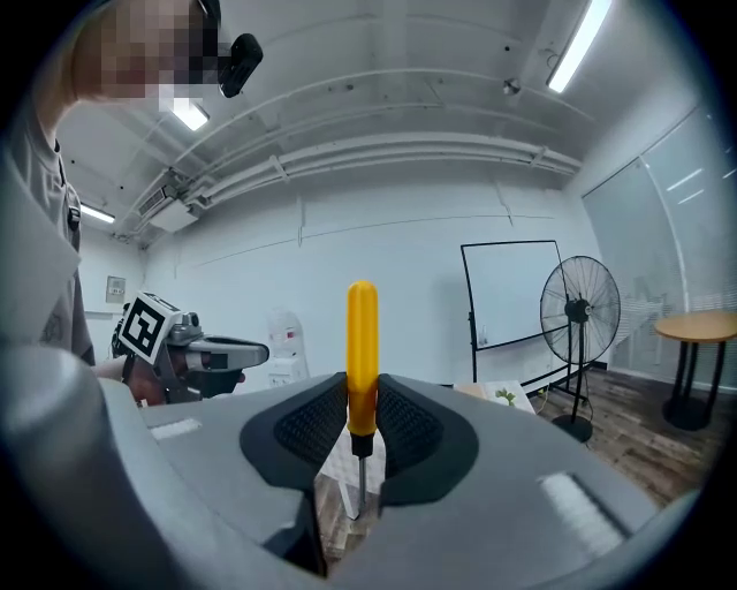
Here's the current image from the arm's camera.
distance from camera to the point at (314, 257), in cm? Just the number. 176.7
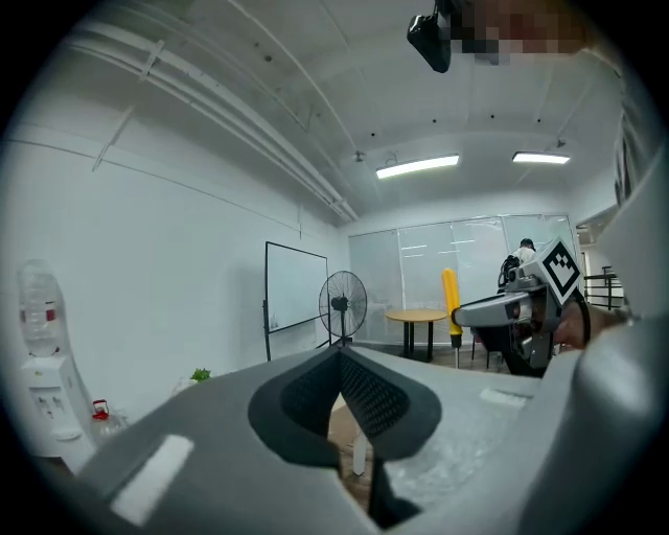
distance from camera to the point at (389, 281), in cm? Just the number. 295.6
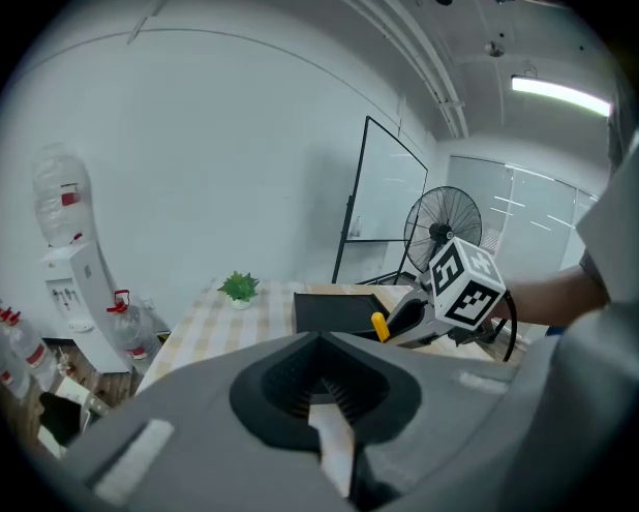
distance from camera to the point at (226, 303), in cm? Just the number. 41.8
